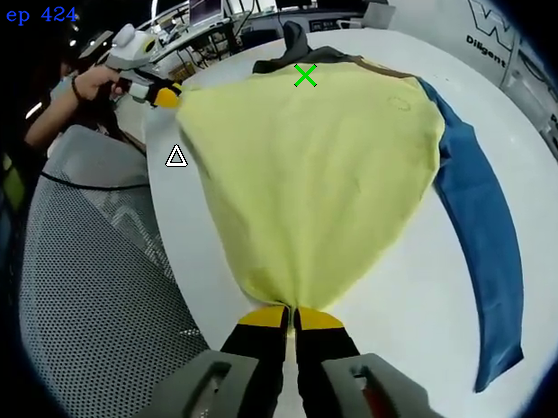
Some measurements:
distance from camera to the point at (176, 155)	21.7 centimetres
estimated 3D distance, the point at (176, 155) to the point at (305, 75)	21.6 centimetres
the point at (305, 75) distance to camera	23.3 centimetres
